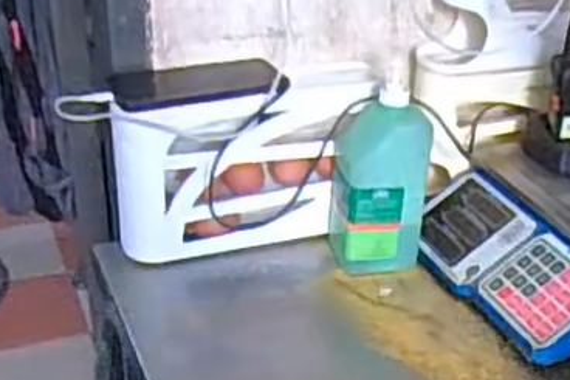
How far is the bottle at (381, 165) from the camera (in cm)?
99.2
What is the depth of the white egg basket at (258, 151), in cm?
101.3
